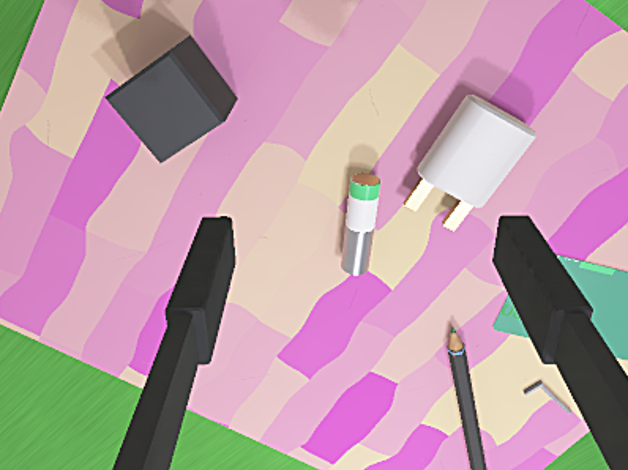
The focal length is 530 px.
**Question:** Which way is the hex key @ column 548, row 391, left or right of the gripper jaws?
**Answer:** right

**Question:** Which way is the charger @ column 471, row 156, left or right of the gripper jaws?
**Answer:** right

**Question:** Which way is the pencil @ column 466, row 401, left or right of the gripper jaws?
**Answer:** right

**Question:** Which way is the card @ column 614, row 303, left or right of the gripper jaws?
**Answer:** right

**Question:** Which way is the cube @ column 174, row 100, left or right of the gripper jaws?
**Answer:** left

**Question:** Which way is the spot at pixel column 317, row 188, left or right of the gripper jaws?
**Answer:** left

